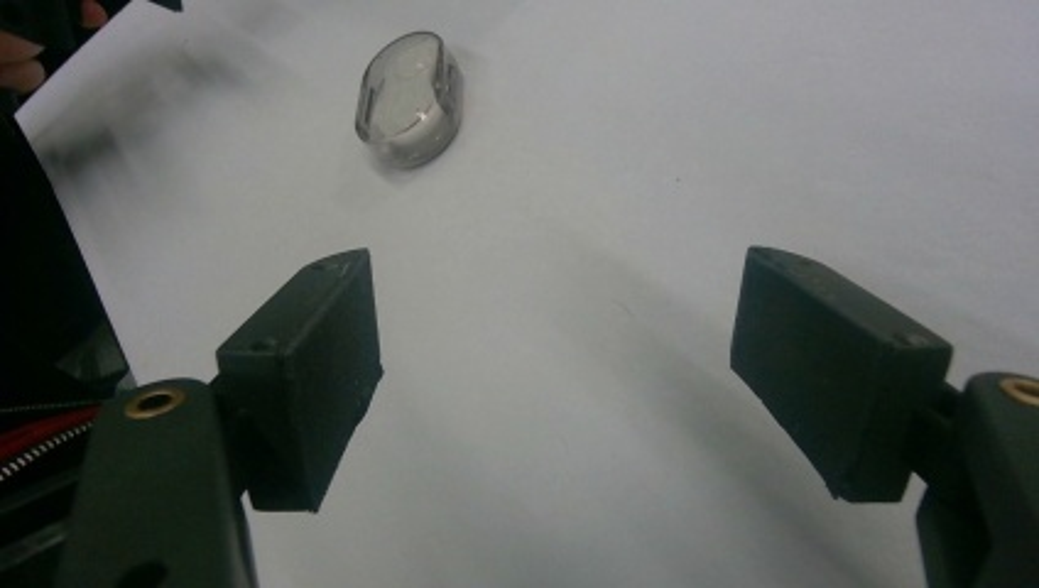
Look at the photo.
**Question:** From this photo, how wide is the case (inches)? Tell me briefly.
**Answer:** 1.8 inches or so.

